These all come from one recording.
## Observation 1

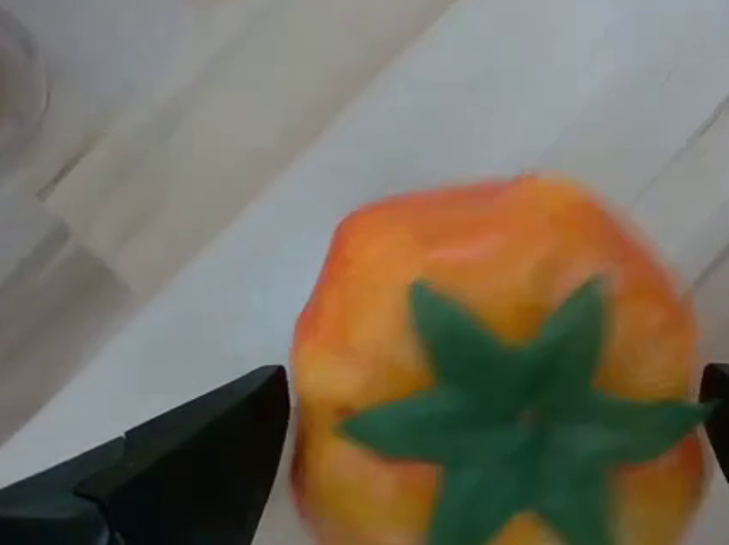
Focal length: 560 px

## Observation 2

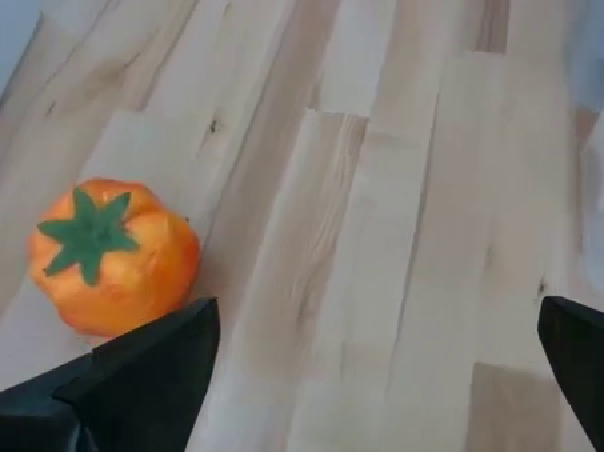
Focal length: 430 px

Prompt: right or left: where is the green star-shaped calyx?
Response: left

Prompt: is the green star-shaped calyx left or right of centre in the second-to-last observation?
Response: right

